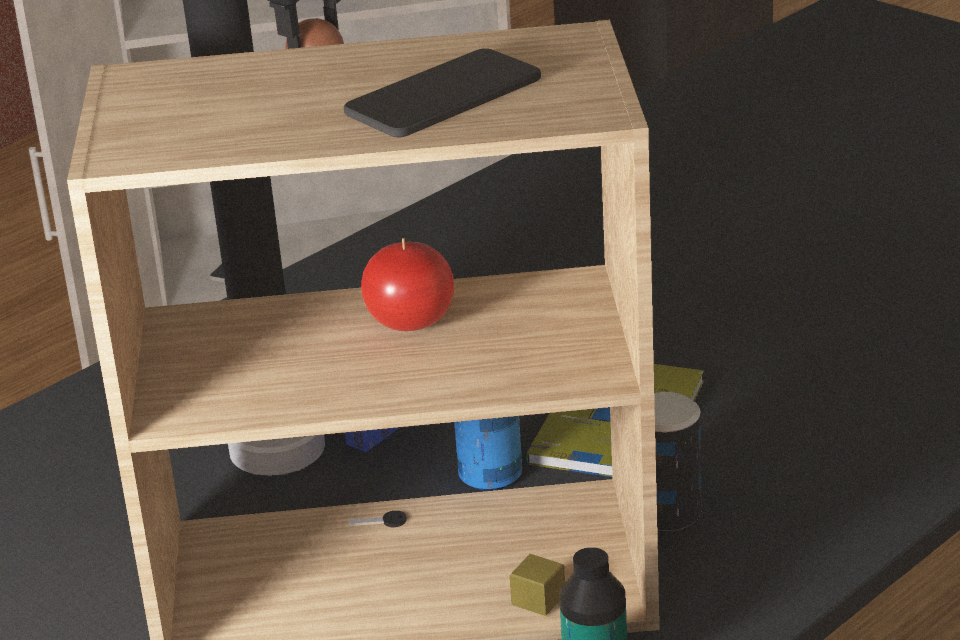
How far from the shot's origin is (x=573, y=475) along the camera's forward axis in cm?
207.0

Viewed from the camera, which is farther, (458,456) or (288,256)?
(288,256)

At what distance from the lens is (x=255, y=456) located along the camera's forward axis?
208.8 cm

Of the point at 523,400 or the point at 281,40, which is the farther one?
the point at 281,40

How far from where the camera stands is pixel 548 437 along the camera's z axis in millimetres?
2107

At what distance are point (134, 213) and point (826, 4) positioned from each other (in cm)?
122.3

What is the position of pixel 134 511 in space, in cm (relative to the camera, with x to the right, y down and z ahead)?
(-29.2, 16.2, 174.4)

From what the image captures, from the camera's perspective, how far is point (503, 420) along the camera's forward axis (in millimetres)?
2013

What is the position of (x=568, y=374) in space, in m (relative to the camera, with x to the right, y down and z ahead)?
(0.075, 0.046, 1.756)

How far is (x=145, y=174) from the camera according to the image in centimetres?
158.9

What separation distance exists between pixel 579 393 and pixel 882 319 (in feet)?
2.215

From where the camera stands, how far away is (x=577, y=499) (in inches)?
79.29

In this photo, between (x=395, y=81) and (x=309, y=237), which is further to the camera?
(x=309, y=237)

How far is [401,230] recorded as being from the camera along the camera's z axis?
8.363 feet

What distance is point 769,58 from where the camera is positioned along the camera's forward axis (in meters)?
2.934

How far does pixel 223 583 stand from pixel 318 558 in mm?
93

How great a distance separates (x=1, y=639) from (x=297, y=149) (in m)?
0.596
